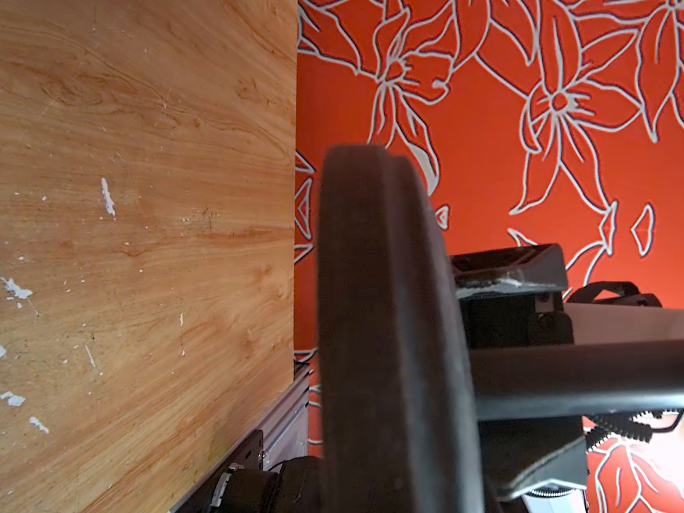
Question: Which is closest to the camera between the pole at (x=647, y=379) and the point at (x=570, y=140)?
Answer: pole at (x=647, y=379)

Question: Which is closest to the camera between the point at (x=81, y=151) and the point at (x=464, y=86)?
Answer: point at (x=81, y=151)

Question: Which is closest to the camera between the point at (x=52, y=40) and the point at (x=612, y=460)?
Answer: point at (x=52, y=40)

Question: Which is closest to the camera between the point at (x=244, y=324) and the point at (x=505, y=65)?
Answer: point at (x=244, y=324)

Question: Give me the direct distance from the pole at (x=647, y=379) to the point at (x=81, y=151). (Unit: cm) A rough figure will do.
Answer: 38

